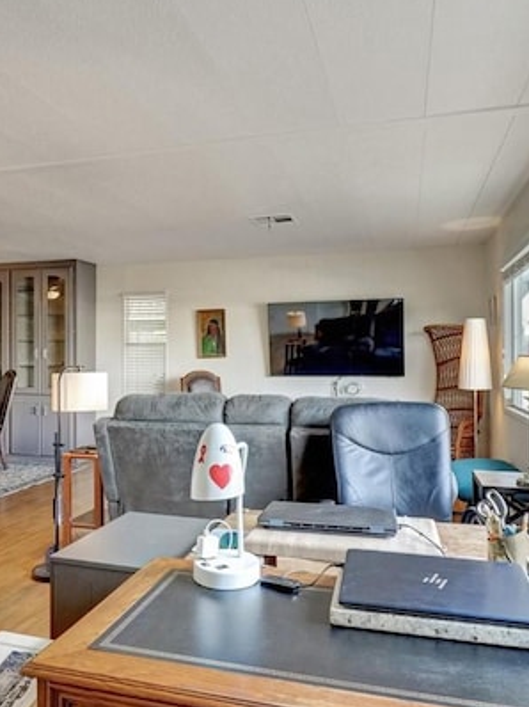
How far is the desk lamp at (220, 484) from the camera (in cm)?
112.6
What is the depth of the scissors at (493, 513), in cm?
124.7
